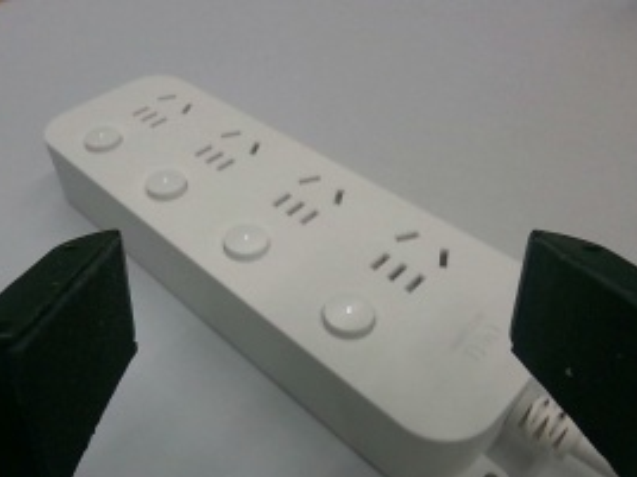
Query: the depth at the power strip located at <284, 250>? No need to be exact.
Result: 6 in.
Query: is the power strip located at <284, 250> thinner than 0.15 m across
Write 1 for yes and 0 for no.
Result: 1
